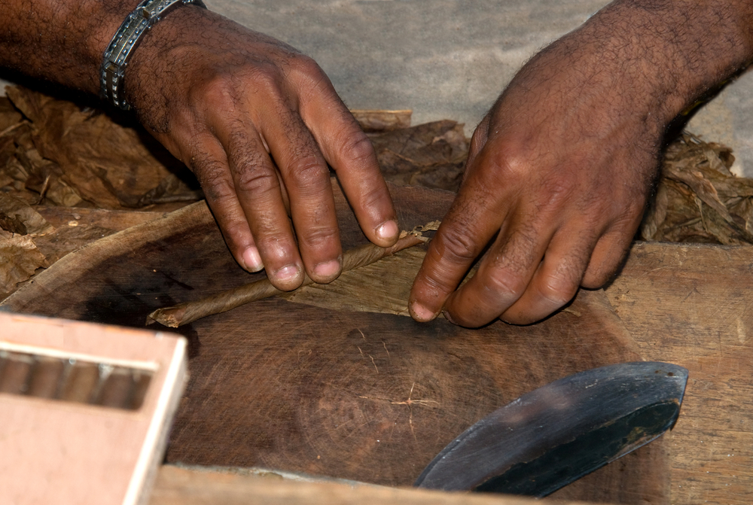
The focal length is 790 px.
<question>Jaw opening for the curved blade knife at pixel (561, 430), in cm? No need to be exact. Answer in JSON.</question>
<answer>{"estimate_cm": 4}</answer>
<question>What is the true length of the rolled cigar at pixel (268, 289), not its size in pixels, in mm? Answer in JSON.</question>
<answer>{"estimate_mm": 146}</answer>
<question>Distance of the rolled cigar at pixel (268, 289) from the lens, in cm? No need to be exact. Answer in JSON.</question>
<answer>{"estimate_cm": 38}</answer>
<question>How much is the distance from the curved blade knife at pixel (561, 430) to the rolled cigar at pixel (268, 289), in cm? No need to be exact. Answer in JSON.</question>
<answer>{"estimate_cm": 15}</answer>
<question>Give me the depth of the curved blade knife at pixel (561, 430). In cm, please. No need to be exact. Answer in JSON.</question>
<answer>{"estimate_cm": 34}</answer>
